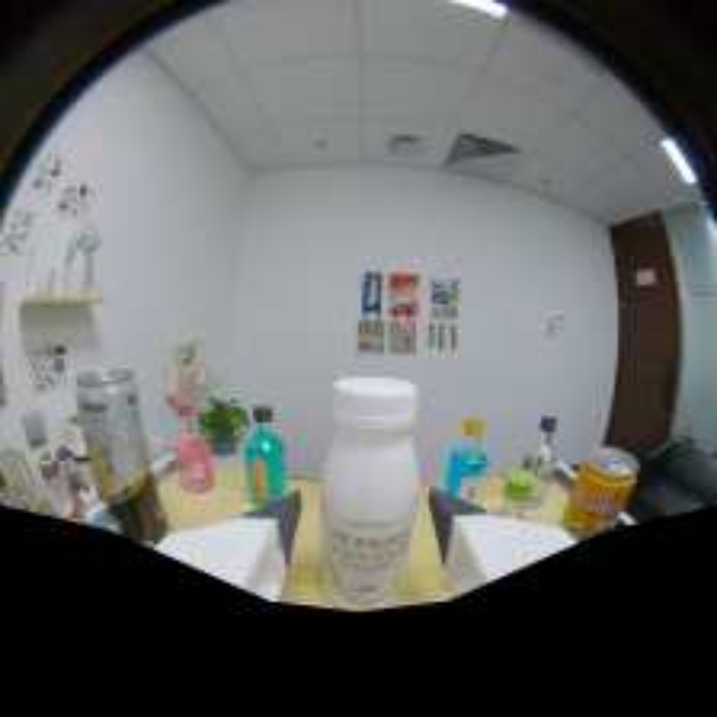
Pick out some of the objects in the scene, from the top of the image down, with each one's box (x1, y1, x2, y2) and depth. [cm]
- green potted plant: [198, 397, 250, 455]; 128.3 cm
- pink glass bottle: [176, 403, 214, 493]; 23.7 cm
- clear glass bottle: [243, 407, 288, 506]; 23.1 cm
- small bottle green cap: [253, 407, 272, 423]; 24.0 cm
- clear glass bottle: [522, 416, 557, 509]; 21.5 cm
- clear glass bottle: [445, 419, 490, 506]; 22.1 cm
- clear glass bottle: [493, 471, 538, 519]; 12.1 cm
- small bottle green cap: [503, 471, 538, 503]; 12.1 cm

